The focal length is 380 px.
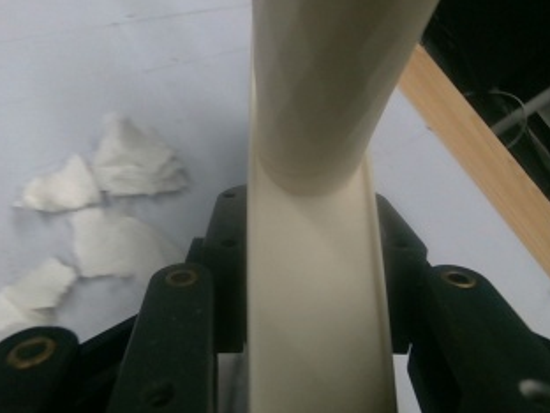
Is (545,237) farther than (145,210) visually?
Yes

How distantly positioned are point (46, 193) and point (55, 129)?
28 mm

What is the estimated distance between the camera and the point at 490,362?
2.11 inches

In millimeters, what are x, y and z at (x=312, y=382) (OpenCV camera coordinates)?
(7, 32, 69)

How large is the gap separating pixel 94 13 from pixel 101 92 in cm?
4.7

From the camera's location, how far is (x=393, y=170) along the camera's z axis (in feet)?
0.710

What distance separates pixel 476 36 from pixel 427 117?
1453 mm

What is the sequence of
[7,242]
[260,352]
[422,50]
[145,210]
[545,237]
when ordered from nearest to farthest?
[260,352]
[7,242]
[145,210]
[545,237]
[422,50]

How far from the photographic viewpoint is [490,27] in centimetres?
139.5

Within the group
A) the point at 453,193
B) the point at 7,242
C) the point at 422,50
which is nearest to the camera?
the point at 7,242

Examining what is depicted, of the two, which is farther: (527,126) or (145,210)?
(527,126)

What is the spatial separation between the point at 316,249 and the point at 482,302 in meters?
0.032

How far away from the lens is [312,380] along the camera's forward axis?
69 millimetres

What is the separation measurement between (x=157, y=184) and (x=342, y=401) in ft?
0.374

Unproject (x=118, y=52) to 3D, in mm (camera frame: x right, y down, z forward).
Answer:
(-72, -71, 175)

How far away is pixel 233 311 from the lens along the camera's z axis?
0.079 metres

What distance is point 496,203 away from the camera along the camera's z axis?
26.7 centimetres

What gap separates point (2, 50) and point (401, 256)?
171 mm

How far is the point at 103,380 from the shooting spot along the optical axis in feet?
0.208

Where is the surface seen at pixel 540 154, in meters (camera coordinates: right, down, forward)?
(0.989, -0.194, 1.441)

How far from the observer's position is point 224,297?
7.9cm

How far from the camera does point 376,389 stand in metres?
0.069

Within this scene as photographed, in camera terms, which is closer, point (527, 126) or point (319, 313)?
point (319, 313)
